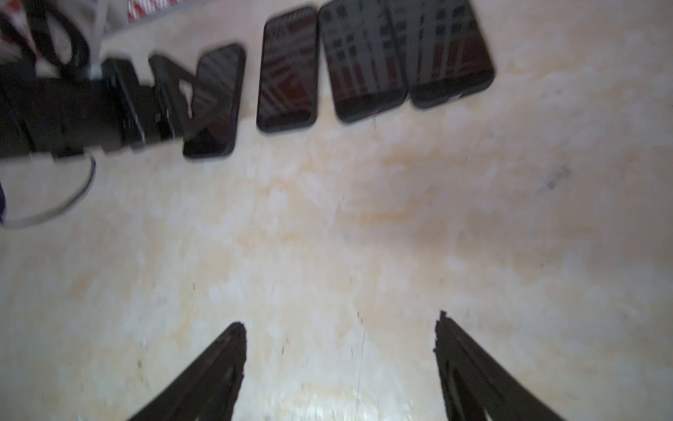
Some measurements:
- How do I reposition the tool tip sideways and up or down so it's aimed at the slim phone at pixel column 447, row 65 in mm? Digits only. Use signs: + is right and up.
= [102, 98]
- find the forward offset of the slim phone at pixel column 447, row 65 from the fingertips along the approach axis
(Unit: mm) Digits only.
= 189
